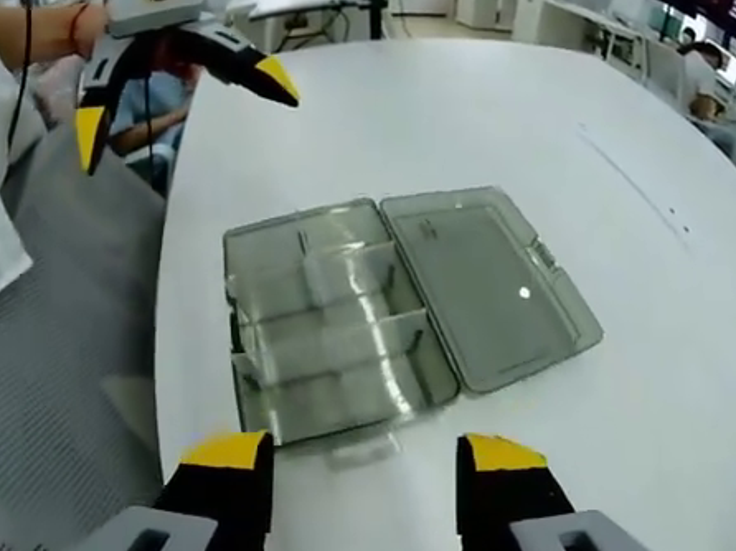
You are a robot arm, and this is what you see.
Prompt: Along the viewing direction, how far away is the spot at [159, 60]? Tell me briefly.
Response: The camera is 8.6in from the spot at [159, 60].

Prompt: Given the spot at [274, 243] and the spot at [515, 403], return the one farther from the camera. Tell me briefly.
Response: I think the spot at [274, 243].

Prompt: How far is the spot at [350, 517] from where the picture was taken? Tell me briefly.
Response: Around 6.5in.

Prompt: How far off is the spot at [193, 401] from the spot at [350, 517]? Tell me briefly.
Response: About 5.1in.

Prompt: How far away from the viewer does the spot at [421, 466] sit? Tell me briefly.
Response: Somewhere near 7.3in.

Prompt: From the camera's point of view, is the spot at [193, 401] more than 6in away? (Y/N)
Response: Y

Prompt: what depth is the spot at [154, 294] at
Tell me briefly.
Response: Close to 11.3in.

